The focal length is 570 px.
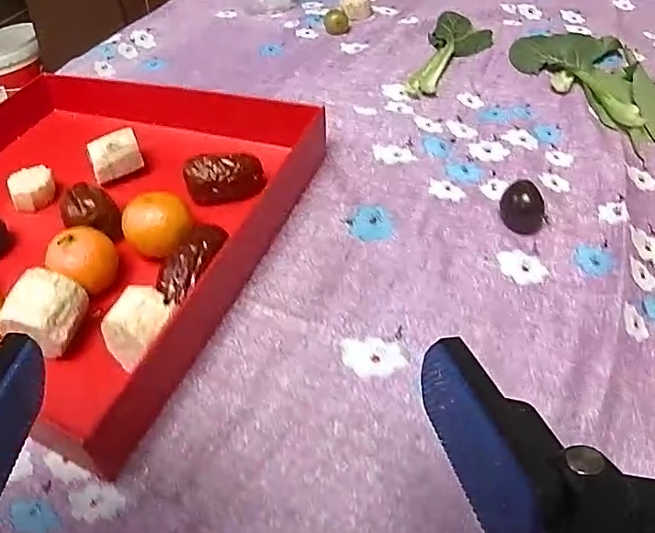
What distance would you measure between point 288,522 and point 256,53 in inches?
15.45

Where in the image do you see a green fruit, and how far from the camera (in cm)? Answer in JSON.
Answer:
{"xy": [337, 21], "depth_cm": 47.6}

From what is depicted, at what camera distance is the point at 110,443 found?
0.625ft

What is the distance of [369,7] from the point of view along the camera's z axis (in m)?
0.516

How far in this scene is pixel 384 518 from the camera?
0.626 feet

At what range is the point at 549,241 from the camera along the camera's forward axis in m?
0.291

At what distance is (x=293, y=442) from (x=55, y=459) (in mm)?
97

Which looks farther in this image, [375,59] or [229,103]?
[375,59]

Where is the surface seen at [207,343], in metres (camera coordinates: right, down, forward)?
(-0.053, 0.035, 0.247)

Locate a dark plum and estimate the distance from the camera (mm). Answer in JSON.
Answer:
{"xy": [523, 205], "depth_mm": 285}

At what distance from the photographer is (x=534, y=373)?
0.233 meters

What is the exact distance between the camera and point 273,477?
0.666 ft

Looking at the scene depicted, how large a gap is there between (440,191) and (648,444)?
179 mm

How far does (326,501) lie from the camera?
0.644 feet

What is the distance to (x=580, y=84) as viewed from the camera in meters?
0.411

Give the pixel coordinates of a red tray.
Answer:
(241, 198)

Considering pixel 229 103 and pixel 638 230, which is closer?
pixel 638 230

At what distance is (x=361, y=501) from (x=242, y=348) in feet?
0.289

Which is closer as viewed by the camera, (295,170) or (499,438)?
(499,438)

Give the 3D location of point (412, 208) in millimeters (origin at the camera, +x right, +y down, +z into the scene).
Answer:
(48, -31, 311)
